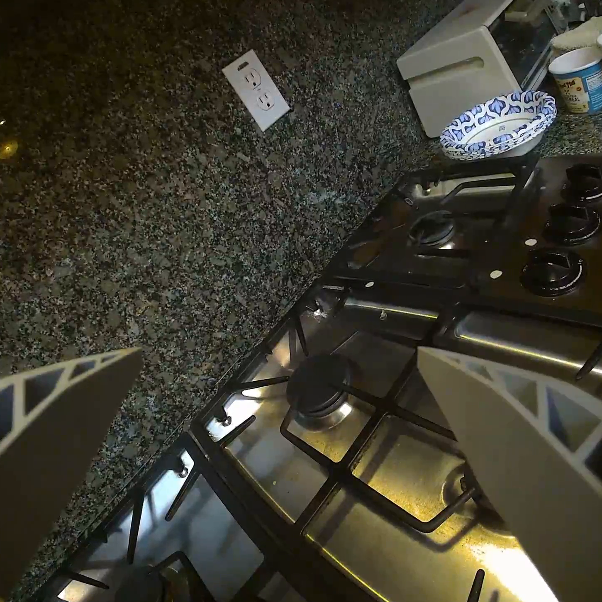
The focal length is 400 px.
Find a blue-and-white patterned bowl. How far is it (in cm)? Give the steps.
Pixel: (491, 124)
Opposite edges: (442, 147), (554, 102)
Apparent size = √((554 − 442)² + (147 − 102)²) = 121 px
Physical size ≈ 18.3 cm
Distance from the camera = focal length × physical size / apparent size = 400 × 18.3 / 121 = 60.5 cm
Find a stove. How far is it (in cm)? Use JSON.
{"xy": [328, 519], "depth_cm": 35.2}
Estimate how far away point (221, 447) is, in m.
0.463
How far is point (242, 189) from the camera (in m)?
0.623
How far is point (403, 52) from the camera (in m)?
0.820
